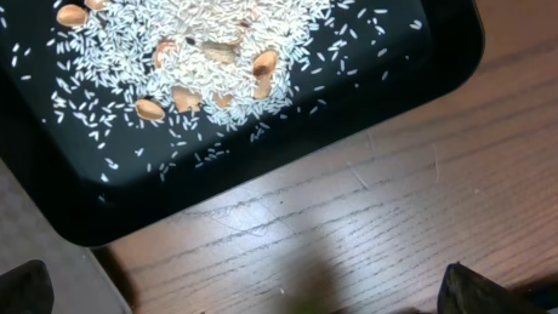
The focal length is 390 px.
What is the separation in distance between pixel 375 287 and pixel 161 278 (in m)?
0.165

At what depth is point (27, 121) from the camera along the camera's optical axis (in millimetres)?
246

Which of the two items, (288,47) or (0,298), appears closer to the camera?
(0,298)

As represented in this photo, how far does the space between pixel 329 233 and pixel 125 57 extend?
18.4cm

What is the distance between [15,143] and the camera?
23.3cm

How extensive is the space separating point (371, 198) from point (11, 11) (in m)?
0.264

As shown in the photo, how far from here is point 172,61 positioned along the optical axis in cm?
23.8

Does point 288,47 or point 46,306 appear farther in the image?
point 288,47

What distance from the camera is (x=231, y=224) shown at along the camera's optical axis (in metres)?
0.286

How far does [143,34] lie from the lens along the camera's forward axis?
233mm

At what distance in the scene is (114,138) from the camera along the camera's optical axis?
25.8cm

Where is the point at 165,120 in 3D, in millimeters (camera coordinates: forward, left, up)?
(254, 75, 24)

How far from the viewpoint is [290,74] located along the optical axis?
243 mm

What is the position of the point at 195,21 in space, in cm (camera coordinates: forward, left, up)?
(22.9, 5.0, 8.1)

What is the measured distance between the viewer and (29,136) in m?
0.245

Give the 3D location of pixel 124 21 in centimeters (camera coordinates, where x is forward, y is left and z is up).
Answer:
(23.0, 9.4, 8.3)

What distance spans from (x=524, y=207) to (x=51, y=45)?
33.0 centimetres

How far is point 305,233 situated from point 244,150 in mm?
78

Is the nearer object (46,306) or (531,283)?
(46,306)

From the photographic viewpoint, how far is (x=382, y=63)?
24.3cm

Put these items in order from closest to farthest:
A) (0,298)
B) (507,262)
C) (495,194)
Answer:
(0,298) → (495,194) → (507,262)

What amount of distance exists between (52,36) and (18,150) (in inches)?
2.97

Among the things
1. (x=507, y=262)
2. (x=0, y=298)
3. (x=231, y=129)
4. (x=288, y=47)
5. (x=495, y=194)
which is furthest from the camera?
(x=507, y=262)
